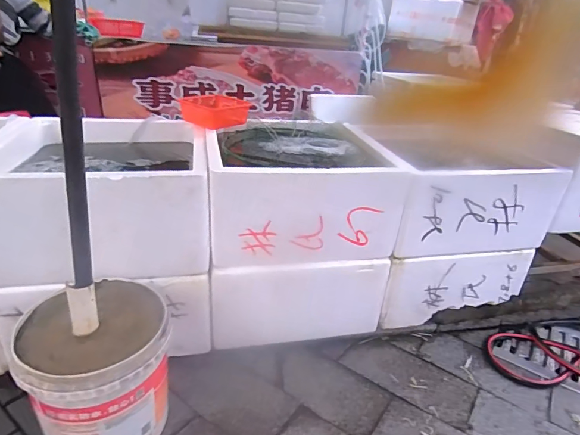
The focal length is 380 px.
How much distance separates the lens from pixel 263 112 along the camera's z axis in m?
2.403

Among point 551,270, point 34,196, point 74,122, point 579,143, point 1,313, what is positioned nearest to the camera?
point 74,122

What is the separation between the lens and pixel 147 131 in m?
1.386

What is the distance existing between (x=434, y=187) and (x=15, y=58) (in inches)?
81.82

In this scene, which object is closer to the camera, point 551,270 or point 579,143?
point 579,143

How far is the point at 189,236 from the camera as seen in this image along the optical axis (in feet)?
3.313

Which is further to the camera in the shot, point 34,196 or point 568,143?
point 568,143

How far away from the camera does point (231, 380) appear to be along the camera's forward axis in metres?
1.158

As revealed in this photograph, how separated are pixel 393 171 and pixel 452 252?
1.207 feet

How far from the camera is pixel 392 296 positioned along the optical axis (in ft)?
4.096

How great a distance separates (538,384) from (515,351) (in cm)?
15.3

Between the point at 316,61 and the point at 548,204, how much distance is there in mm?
1734

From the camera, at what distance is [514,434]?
3.255 feet

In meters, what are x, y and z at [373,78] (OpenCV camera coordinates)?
(0.571, -0.952, 2.637)

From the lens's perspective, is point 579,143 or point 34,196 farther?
point 579,143

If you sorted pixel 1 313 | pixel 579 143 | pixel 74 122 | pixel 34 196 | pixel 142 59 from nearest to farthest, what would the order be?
pixel 74 122 < pixel 34 196 < pixel 1 313 < pixel 579 143 < pixel 142 59

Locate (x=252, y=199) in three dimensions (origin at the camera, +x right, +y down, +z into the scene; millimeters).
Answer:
(-100, -46, 1013)

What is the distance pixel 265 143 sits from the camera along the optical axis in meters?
1.284

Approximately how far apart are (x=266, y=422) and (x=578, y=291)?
1256 millimetres

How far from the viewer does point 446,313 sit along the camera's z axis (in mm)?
1327

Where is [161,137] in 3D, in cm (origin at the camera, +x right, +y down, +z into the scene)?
(-47.4, -29.4, 141.6)

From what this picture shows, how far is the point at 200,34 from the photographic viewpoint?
2.397 meters

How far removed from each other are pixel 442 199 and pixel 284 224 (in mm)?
471
